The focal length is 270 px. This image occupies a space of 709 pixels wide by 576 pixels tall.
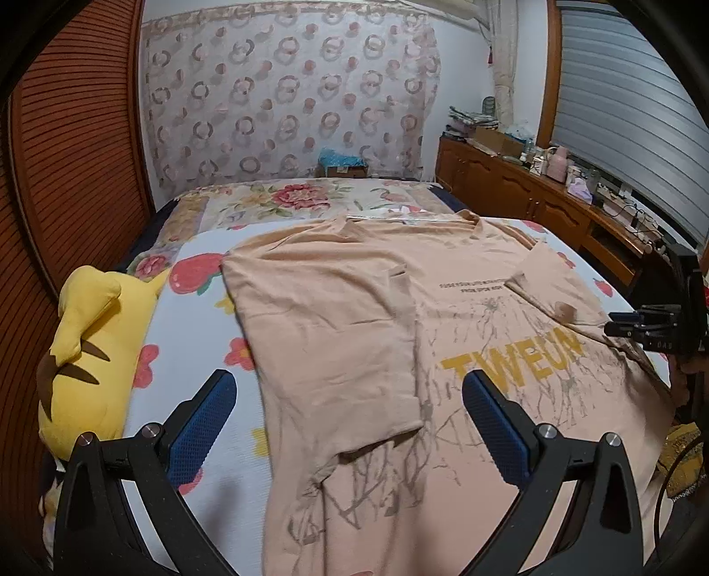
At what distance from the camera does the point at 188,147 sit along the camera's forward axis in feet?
5.031

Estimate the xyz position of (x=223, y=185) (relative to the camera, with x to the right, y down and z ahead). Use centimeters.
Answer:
(-61.8, -56.8, 119.8)

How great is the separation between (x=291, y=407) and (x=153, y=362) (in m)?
0.125

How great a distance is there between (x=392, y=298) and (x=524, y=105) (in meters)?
2.249

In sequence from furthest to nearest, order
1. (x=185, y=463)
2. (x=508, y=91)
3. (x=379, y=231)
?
(x=508, y=91) > (x=379, y=231) > (x=185, y=463)

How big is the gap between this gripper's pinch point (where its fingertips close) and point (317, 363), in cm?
6.7

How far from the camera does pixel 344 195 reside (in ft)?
3.920

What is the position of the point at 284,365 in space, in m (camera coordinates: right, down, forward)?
(-0.045, 0.048, 0.190)

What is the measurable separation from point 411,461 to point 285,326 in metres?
0.141

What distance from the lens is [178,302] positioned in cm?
23.5

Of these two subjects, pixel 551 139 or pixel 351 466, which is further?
pixel 551 139

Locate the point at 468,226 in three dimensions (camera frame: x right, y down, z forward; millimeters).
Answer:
(192, -113, 389)

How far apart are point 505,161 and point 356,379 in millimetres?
1823

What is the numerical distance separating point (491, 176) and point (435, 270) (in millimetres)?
1685

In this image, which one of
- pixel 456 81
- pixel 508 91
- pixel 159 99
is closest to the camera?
pixel 159 99

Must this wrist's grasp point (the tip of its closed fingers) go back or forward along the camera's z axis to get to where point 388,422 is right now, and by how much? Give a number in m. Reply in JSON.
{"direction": "forward", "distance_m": 0.021}

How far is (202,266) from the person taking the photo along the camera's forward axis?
11.05 inches

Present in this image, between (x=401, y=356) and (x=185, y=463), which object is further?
(x=401, y=356)

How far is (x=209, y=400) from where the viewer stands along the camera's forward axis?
8.4 centimetres

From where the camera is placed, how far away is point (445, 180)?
2060mm

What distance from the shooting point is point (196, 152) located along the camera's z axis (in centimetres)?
157.6

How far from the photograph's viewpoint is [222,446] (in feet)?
0.461

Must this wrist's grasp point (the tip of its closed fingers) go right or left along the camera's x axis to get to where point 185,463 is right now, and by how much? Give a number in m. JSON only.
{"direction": "left", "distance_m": 0.049}

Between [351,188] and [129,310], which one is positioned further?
[351,188]

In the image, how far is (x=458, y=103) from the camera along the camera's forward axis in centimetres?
172.6

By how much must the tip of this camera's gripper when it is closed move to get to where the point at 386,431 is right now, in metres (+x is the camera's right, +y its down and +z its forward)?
(0.024, 0.044, 0.016)

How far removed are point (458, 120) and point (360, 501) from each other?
231.0 cm
